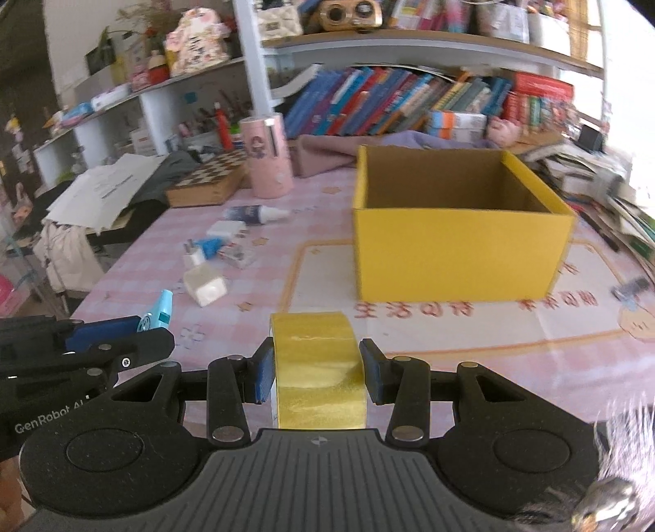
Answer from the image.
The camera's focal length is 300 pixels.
Let me know the depth of the spot at pixel (257, 235). Use mm. No need to be exact. Answer in JSON. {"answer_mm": 493}
Let me know the depth of the spot at pixel (209, 165). Use mm. No need to be exact. Answer in JSON. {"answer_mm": 703}
Let me know the depth of the spot at pixel (71, 220). Use mm. No need to be exact. Answer in JSON. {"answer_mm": 637}
Let me know the depth of the spot at pixel (69, 335). Use mm. No need to be exact. Answer in JSON. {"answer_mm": 125}
Let me know the depth of the spot at pixel (88, 330). Use mm. No need to be exact. Answer in JSON. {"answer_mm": 134}
Let me know the depth of the spot at pixel (158, 308). Use mm. No need to be exact. Answer in JSON. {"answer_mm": 161}
the depth at the spot at pixel (411, 349) in mm? No need to be exact. Answer in JSON. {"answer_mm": 287}
What's the spatial distance between the spot at pixel (71, 220) and the spot at pixel (209, 165) in mm? No need to be exact. Answer in JSON. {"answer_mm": 435}
